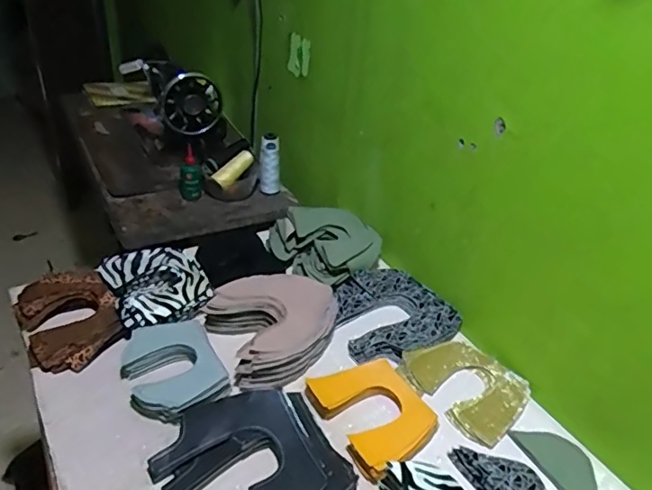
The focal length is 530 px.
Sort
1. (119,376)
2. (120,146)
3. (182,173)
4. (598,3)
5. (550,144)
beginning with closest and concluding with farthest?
1. (598,3)
2. (550,144)
3. (119,376)
4. (182,173)
5. (120,146)

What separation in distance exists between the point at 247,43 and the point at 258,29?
5.1 cm

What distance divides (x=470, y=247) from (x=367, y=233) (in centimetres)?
21.8

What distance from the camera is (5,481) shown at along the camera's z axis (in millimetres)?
1298

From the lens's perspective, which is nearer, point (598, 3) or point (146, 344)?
point (598, 3)

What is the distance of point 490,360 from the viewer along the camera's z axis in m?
0.787

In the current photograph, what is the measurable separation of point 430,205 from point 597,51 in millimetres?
337

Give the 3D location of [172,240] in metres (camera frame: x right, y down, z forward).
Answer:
(-0.296, -0.008, 1.025)

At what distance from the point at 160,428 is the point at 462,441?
15.02 inches

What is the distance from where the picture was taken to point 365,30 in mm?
905

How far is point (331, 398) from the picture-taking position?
0.699 m

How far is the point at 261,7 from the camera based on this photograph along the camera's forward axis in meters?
1.143

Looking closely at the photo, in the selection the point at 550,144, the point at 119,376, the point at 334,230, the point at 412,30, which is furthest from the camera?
the point at 334,230

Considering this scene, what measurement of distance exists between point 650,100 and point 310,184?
701 millimetres

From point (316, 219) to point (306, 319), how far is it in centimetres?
24.0

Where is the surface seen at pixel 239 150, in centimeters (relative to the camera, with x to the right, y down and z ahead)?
(-18.8, -20.3, 115.0)

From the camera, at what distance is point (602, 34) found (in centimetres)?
55.9

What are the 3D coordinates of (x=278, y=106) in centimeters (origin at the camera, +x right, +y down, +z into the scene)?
(-10.6, -30.9, 119.1)

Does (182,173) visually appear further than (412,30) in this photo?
Yes

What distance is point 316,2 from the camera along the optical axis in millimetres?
1012

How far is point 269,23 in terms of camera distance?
1.145 metres

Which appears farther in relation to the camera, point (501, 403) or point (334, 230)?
point (334, 230)

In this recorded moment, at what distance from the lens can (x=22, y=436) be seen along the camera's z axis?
1.411 m
